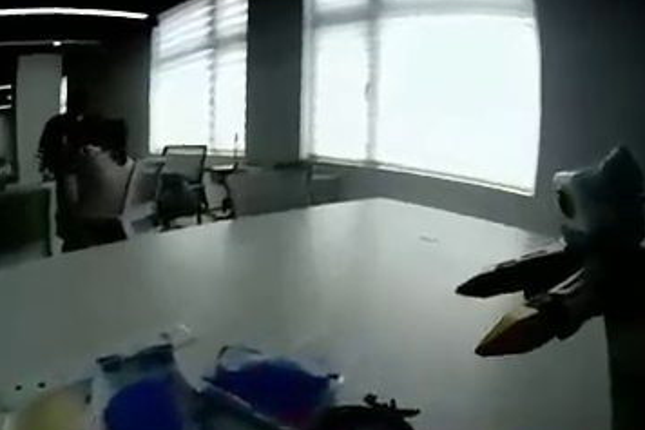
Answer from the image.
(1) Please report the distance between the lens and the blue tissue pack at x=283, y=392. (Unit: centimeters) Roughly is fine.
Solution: Approx. 40 cm
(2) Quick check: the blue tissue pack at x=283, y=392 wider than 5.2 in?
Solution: No
